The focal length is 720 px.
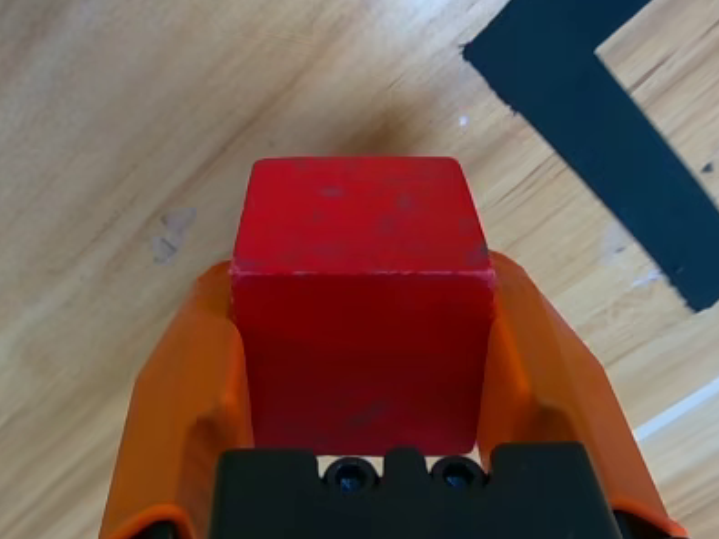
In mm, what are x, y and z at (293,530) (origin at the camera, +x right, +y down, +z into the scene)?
(-7, 26, 72)

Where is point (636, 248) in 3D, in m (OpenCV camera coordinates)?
(0.070, -0.005, 0.186)

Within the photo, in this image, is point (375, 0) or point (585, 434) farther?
point (375, 0)

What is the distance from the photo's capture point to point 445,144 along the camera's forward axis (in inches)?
6.41

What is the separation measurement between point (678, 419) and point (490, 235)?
95 mm

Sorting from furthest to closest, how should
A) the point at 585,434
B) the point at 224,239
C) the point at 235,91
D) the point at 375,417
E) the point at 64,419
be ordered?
the point at 64,419, the point at 224,239, the point at 235,91, the point at 375,417, the point at 585,434

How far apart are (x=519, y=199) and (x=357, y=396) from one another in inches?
2.86

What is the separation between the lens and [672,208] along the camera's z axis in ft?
0.589

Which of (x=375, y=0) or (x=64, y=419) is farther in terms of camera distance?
(x=64, y=419)

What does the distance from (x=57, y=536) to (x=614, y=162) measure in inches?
7.85

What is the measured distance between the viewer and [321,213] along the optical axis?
12.3 cm

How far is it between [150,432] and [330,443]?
1.67 inches

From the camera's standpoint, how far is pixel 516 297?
0.121 m

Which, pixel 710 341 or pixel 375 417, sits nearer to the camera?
pixel 375 417

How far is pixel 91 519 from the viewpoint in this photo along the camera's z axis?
0.732ft

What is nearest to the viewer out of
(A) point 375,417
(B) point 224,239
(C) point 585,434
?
(C) point 585,434

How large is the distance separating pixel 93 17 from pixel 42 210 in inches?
1.88

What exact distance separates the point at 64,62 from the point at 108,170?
0.025m

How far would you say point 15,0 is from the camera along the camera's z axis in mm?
134

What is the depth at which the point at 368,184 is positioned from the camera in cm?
13.1

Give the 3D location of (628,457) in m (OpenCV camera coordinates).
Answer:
(0.035, 0.024, 0.095)

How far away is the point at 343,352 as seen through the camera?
0.120m

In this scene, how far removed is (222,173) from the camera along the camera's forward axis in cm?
16.1
